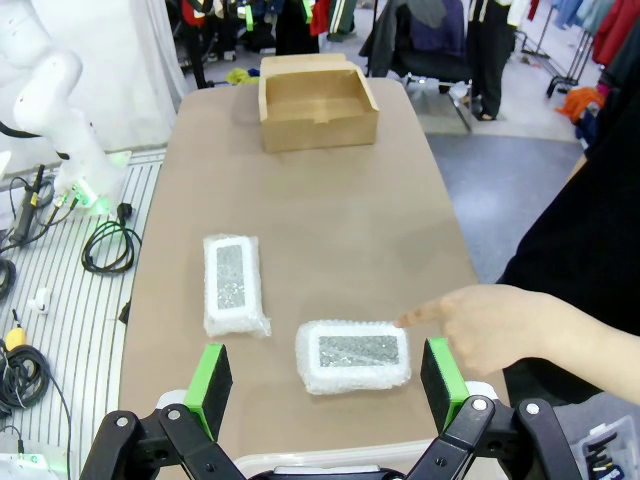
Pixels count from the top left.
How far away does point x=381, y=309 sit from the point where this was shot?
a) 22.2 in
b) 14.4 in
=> a
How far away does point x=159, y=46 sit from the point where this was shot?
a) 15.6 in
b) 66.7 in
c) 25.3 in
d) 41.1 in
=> b
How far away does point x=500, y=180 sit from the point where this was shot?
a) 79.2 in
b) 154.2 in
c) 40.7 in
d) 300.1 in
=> a
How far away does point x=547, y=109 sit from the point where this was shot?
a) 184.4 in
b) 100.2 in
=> b
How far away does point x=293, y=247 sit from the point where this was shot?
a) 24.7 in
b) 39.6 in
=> a
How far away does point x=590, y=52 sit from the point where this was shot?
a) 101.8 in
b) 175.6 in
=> a
